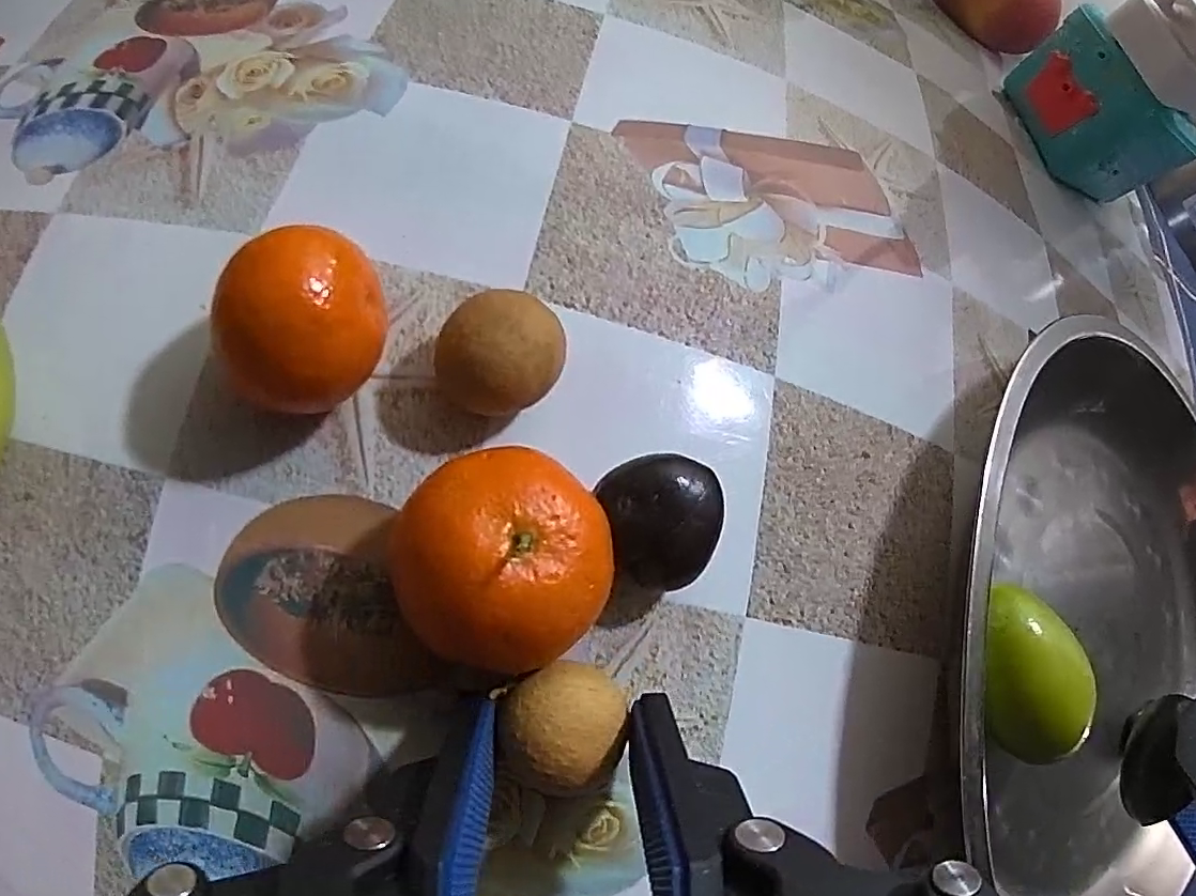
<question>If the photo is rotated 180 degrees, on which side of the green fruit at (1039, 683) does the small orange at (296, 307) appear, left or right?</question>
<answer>right</answer>
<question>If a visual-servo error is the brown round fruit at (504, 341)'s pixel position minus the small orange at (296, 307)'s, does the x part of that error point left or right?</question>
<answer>right</answer>
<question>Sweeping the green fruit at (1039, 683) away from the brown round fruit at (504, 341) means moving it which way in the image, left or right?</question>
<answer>right</answer>
